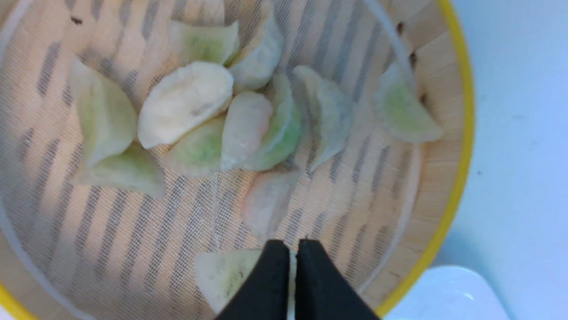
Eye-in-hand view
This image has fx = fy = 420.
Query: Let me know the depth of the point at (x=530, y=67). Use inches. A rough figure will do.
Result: 13 in
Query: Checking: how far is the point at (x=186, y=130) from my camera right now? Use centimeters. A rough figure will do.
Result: 24 cm
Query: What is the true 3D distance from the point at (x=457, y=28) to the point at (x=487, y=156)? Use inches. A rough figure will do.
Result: 5 in
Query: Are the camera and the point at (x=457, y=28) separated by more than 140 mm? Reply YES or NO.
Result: YES
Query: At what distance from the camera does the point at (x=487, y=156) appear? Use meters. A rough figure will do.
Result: 0.32 m
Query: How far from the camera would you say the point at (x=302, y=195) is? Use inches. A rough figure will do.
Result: 10 in
